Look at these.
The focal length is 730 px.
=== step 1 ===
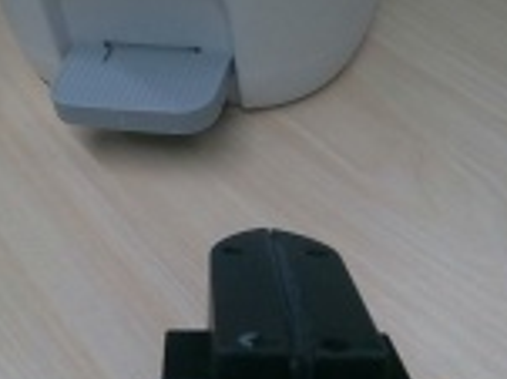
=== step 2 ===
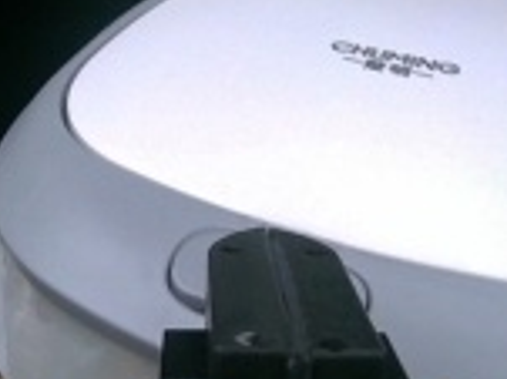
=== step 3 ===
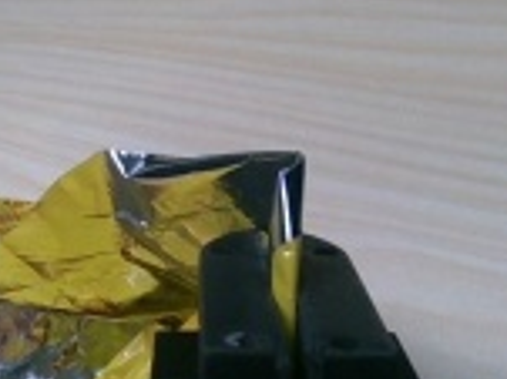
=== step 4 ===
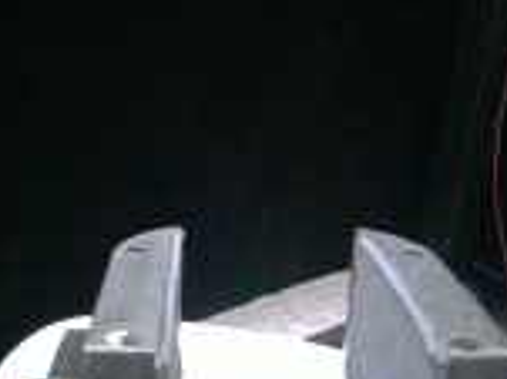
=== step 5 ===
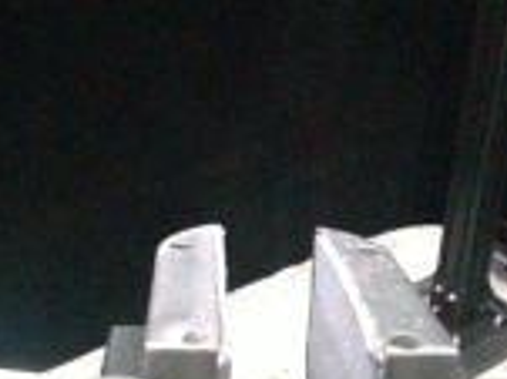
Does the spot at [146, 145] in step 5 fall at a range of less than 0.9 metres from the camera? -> nope
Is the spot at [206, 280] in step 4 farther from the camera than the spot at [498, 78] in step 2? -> yep
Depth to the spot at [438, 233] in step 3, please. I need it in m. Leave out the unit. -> 0.208
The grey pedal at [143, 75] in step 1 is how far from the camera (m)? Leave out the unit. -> 0.286
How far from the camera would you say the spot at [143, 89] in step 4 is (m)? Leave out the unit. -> 1.139
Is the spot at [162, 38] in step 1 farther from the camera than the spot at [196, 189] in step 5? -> nope
